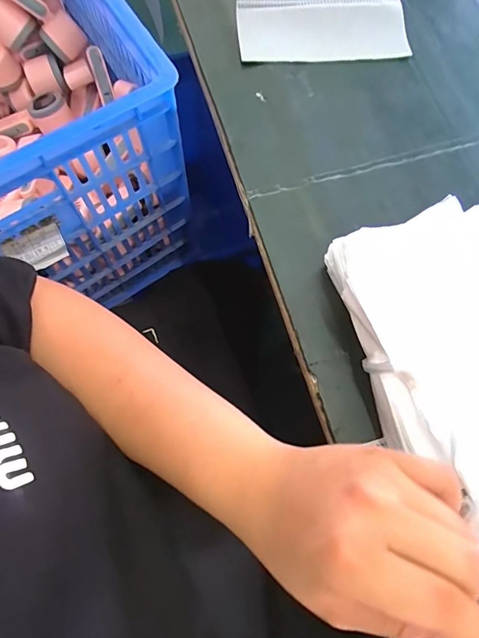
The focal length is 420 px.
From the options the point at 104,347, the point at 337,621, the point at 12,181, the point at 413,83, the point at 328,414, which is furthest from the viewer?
the point at 413,83

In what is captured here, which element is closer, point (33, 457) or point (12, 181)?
point (33, 457)

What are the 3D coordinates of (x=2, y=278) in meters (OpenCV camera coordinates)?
(-0.187, -0.032, 0.324)

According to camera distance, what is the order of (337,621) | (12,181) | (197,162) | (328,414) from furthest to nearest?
1. (197,162)
2. (12,181)
3. (328,414)
4. (337,621)

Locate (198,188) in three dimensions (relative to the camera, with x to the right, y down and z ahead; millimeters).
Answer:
(-113, -358, 1143)

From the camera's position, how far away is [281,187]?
43.2 centimetres

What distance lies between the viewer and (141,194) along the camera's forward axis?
0.573 m

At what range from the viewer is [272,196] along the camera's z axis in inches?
16.98

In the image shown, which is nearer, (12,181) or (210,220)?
(12,181)

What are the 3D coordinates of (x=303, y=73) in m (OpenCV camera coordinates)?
(0.072, -0.280, 0.476)

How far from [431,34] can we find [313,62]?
0.147m

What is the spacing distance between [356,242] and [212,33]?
1.069 ft

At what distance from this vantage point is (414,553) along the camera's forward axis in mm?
192

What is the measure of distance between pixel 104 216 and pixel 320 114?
11.90 inches

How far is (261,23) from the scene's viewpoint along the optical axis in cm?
47.6

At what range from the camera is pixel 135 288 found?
0.780 meters

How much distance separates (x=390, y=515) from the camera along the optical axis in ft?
0.658

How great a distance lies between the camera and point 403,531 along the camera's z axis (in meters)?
0.197

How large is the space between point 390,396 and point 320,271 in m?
0.140

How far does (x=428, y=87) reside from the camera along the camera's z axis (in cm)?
47.6

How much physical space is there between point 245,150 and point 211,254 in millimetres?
403

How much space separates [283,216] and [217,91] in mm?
164
